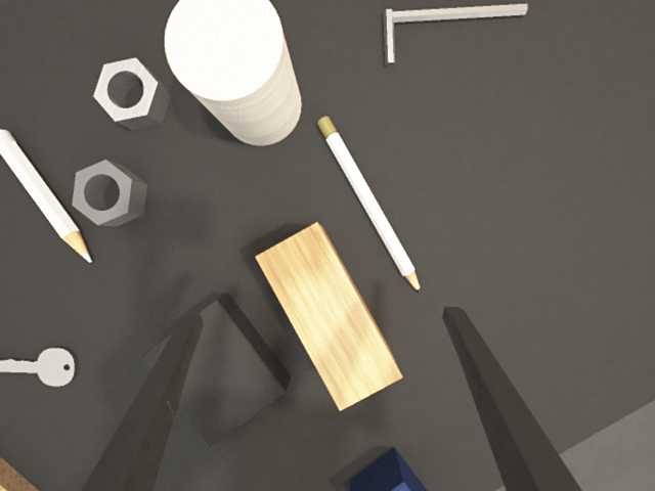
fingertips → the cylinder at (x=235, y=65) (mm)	105
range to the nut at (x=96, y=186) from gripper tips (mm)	175
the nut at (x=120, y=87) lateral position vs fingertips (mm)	115 to the left
